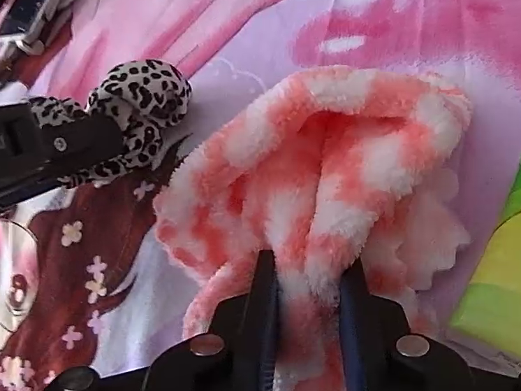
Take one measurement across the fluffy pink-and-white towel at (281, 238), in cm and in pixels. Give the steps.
True size ~ 8.2 cm
Endpoints: (162, 191), (418, 292)
Size in the image = sqrt((418 - 162)**2 + (292 - 191)**2) = 275 px
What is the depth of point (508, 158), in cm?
14.4
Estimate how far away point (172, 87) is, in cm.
17.7
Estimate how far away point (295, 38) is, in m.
0.20
